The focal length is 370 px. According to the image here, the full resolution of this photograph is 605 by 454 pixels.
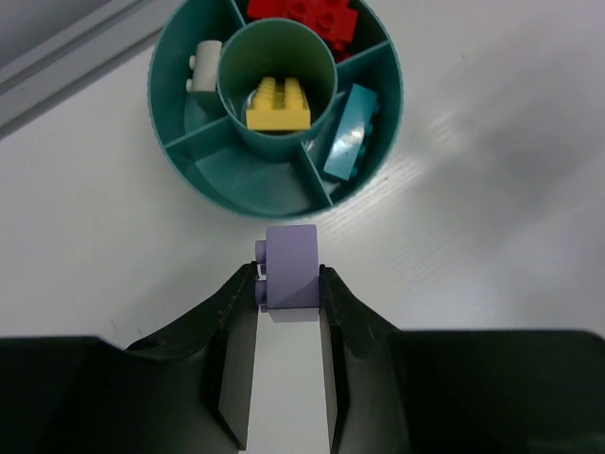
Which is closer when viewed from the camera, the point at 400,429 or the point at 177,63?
the point at 400,429

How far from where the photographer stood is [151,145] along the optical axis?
30.2cm

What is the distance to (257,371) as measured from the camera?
313mm

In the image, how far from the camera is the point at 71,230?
0.984ft

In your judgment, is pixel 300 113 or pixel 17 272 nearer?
pixel 300 113

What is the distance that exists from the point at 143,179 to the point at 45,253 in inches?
3.92

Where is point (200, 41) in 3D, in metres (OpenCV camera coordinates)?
(-0.070, -0.124, 0.246)

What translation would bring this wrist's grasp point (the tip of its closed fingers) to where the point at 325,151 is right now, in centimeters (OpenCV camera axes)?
(2.1, -7.3, 11.6)

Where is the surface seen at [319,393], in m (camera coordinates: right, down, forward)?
(0.011, 0.143, 0.317)

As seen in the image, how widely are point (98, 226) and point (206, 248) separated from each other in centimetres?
8.9

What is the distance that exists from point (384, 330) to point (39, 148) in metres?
0.329

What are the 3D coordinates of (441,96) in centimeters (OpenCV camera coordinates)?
(11.6, -11.1, 31.5)

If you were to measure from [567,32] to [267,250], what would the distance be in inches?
13.76

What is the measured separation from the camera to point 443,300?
320mm

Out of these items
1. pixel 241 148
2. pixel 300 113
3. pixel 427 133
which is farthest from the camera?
pixel 427 133

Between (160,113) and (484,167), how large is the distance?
10.29 inches

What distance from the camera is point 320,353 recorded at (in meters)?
0.315

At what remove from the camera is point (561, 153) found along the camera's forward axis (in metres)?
0.322

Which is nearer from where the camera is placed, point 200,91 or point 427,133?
point 200,91

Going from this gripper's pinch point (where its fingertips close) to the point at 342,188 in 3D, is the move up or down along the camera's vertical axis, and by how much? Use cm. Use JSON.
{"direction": "up", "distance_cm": 4.5}

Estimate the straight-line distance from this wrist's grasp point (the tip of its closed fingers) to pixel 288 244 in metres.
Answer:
0.014

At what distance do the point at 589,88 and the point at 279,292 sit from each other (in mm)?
350

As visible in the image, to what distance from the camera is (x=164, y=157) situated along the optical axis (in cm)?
30.3

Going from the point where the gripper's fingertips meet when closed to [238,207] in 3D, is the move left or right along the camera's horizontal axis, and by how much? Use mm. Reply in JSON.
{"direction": "left", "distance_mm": 40}

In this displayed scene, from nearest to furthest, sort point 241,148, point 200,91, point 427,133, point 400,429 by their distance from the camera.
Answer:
point 400,429 < point 200,91 < point 241,148 < point 427,133

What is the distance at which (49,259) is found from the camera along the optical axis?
300 millimetres

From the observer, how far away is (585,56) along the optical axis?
321 millimetres
